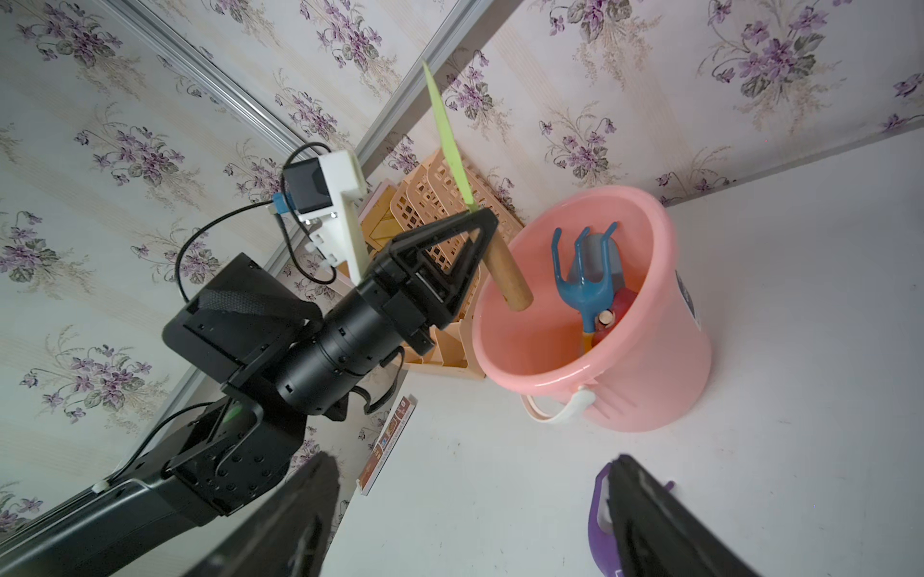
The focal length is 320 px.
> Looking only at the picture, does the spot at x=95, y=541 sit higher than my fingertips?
No.
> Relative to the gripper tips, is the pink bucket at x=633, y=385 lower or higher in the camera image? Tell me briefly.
The pink bucket at x=633, y=385 is higher in the camera image.
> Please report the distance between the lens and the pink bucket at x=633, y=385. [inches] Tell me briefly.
About 11.0 in from the camera.
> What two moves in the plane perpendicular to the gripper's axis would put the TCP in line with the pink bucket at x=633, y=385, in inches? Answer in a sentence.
You'd move 5.6 in right and 4.3 in down.
